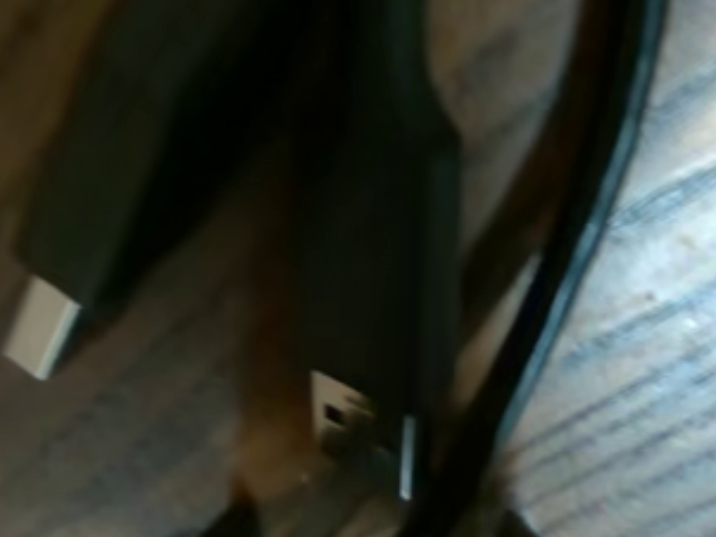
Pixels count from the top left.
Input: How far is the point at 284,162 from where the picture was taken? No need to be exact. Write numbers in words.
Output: Three inches.
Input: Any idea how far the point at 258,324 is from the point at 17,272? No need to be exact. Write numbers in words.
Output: One inch.
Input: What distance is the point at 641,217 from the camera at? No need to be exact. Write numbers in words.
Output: Three inches.
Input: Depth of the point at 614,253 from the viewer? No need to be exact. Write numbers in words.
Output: Three inches.
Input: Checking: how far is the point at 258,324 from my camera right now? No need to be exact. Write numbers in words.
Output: Three inches.
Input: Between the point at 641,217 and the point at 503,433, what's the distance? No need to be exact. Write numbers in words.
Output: One inch.
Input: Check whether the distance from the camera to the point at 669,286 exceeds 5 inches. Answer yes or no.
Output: No.
